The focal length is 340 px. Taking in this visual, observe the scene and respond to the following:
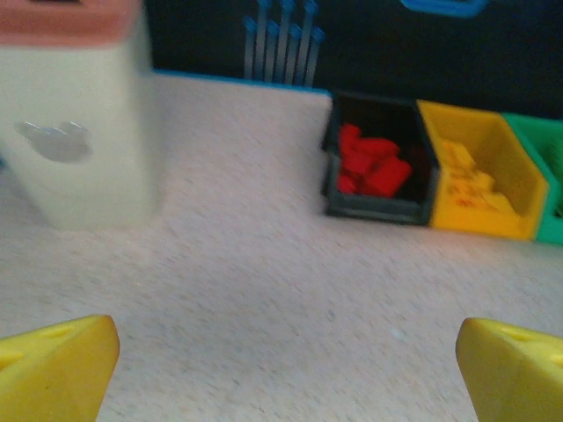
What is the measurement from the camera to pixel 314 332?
0.318 m

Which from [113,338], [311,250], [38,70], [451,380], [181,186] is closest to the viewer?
[113,338]

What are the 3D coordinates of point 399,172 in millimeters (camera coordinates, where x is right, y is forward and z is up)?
(142, 411, 45)

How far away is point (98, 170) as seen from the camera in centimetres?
30.2

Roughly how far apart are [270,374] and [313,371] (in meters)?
0.038

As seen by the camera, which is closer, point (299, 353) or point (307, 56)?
point (299, 353)

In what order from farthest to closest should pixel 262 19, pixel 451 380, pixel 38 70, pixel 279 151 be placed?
pixel 262 19 > pixel 279 151 > pixel 451 380 > pixel 38 70

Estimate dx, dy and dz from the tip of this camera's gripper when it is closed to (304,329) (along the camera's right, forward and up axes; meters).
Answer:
(0.021, 0.226, -0.077)

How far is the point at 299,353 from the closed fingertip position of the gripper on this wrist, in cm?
23.1

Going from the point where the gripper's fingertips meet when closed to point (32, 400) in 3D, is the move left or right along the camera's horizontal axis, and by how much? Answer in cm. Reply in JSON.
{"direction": "left", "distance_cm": 4.8}

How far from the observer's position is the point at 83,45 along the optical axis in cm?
22.0

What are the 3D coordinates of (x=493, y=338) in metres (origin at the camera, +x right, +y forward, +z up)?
(0.049, 0.078, -0.029)

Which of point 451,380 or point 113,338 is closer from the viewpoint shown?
point 113,338

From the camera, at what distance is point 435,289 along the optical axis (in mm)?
363

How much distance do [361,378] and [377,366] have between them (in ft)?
0.066

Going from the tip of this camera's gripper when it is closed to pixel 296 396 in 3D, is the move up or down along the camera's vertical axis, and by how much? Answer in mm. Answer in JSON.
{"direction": "down", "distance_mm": 119}

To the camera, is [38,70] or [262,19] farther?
[262,19]

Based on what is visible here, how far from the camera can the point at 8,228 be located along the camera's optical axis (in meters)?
0.354

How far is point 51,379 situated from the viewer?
69 millimetres

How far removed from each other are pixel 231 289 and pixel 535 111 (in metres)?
0.672

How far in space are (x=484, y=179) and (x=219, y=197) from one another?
13.31 inches

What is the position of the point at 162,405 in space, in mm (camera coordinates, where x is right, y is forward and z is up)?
(-93, 265, -153)

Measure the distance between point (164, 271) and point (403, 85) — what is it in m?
0.524

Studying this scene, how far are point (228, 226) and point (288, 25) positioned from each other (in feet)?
1.201

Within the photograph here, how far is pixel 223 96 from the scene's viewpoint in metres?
0.560

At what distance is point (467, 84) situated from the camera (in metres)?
0.612

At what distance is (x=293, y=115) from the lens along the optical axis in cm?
54.6
